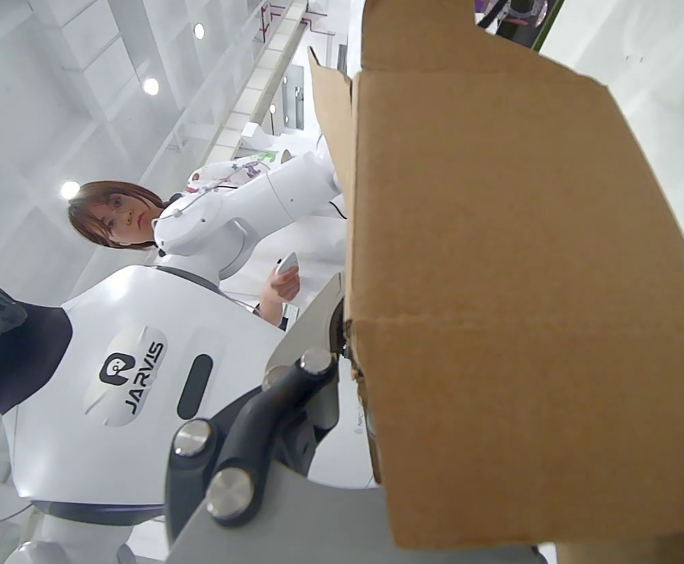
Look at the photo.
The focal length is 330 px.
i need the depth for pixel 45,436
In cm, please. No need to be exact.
About 33 centimeters.
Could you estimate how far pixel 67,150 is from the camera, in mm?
Depth: 4155 millimeters.
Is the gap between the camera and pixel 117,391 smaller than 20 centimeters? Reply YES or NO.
NO.
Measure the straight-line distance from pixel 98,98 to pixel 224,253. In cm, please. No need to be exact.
roughly 538 centimeters
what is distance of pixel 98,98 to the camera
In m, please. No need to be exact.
I'd estimate 4.25 meters.
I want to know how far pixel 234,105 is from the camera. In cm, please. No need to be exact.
596 centimeters.
